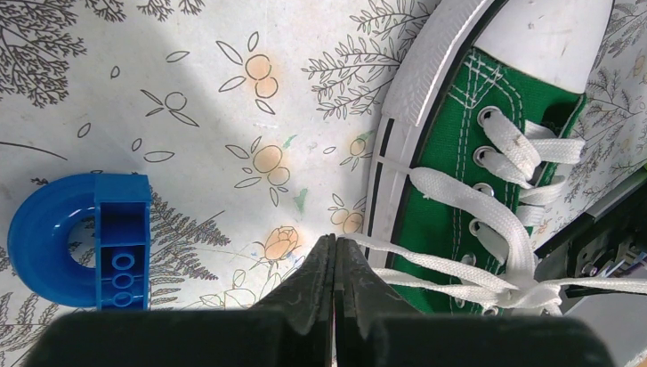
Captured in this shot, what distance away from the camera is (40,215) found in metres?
0.124

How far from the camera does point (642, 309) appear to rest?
525mm

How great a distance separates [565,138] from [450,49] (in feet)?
0.224

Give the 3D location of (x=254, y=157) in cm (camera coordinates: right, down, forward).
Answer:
(-2.8, -1.1, 15.8)

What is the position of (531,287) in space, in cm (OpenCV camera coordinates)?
(8.7, 4.3, 15.2)

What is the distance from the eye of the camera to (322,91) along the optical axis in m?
0.159

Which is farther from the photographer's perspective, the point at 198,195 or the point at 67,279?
the point at 198,195

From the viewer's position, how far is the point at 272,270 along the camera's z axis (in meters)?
0.187

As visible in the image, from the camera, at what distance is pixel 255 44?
0.459ft

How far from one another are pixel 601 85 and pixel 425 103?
0.563ft

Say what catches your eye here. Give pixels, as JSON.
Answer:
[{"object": "white laces", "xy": [492, 216]}]

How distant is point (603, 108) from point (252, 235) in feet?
0.835

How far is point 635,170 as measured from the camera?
323mm

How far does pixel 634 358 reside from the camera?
64.1 cm

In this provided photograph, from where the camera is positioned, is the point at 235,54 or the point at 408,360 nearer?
the point at 408,360

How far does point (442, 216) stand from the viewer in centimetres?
17.5

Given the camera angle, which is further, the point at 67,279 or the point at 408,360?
the point at 67,279

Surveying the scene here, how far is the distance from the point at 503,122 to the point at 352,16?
0.073 metres
